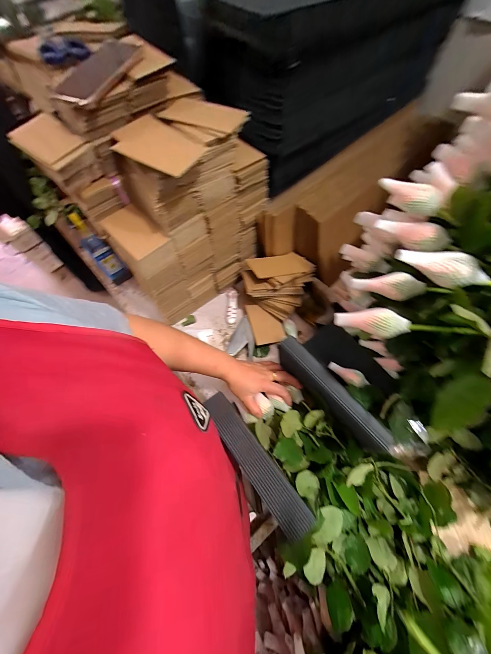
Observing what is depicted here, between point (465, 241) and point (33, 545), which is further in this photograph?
point (465, 241)

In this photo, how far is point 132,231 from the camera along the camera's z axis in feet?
1.558

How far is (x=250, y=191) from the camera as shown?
1.718 feet

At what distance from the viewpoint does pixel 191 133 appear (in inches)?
16.22

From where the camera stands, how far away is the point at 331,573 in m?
0.383

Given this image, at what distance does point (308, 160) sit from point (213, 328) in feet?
1.575

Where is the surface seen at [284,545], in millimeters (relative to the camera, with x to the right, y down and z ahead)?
(54, 301, 327)

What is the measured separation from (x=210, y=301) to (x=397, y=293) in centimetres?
48.2

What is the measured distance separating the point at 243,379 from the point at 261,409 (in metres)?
0.067

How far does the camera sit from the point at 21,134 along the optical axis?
0.397m

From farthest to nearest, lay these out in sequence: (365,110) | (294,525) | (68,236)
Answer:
(68,236), (365,110), (294,525)

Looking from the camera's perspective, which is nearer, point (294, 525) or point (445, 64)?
point (294, 525)

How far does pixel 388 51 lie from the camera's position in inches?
20.56

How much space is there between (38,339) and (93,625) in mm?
166

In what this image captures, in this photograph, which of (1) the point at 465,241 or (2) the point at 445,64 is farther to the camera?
(2) the point at 445,64

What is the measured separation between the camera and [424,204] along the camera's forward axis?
0.297 metres

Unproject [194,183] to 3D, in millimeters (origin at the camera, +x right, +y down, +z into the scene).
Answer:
(-91, -257, 425)

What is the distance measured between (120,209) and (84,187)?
66 mm

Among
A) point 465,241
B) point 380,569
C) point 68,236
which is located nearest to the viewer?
point 465,241

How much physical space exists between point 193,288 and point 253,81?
43.7 centimetres

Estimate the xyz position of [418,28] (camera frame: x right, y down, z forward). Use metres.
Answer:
(0.378, -0.652, 0.519)

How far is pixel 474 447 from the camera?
42.6 cm

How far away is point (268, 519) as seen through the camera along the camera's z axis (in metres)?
0.446
